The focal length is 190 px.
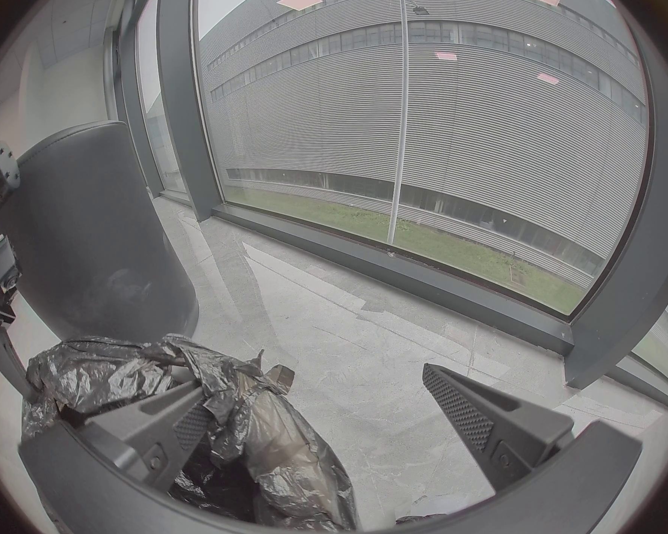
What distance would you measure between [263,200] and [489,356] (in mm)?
833

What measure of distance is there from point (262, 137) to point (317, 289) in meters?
0.52

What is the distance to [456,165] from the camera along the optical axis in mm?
319

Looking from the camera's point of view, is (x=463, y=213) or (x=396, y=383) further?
(x=463, y=213)

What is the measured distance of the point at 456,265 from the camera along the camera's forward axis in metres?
0.43

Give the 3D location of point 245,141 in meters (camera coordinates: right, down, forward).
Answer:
(-0.313, -0.455, 0.587)

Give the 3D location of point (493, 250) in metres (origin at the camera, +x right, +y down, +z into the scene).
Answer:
(0.354, -0.038, 0.358)

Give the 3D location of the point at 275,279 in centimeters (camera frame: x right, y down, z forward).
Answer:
(-15.5, 3.4, 50.3)

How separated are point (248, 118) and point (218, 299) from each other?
592 millimetres

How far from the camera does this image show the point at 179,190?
4.150 feet

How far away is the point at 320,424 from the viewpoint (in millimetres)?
247

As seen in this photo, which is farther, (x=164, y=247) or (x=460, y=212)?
(x=460, y=212)

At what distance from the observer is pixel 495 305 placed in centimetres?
34.9

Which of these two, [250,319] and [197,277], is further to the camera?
[197,277]

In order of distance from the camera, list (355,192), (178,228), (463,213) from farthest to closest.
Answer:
(178,228)
(355,192)
(463,213)

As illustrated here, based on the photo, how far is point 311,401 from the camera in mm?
276

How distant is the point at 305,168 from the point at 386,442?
646mm

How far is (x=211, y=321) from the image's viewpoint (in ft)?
1.30

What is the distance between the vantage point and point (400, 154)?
37.1 centimetres

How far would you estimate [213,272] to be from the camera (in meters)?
0.53

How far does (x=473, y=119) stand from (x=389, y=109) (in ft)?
0.55

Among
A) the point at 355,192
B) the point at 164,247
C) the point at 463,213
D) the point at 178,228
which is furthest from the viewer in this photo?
the point at 178,228

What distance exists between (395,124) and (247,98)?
50.4 cm
